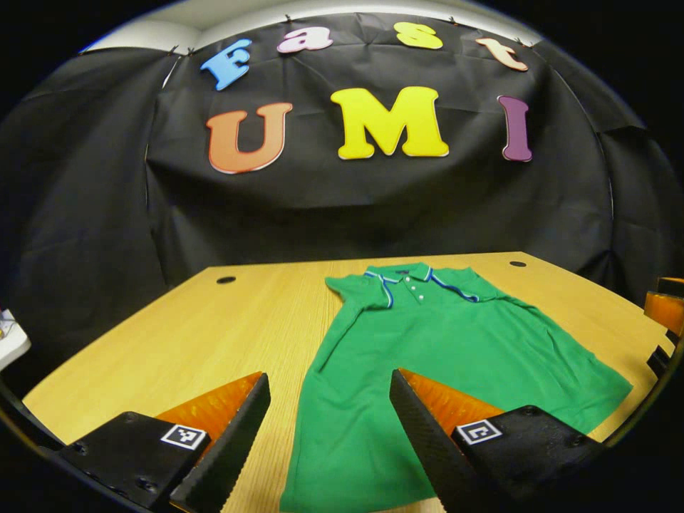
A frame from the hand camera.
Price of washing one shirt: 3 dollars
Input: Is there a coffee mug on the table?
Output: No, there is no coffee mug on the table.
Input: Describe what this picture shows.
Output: A gripper with orange fingers is in front of a green polo shirt spread on a wooden table, with colorful letters on a black cloth backdrop behind it.
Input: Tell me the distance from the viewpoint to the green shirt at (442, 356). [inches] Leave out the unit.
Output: 9.7
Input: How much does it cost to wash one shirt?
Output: 3 dollars
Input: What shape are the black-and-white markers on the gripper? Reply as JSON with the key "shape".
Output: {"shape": "square"}
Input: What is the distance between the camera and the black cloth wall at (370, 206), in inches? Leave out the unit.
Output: 25.4
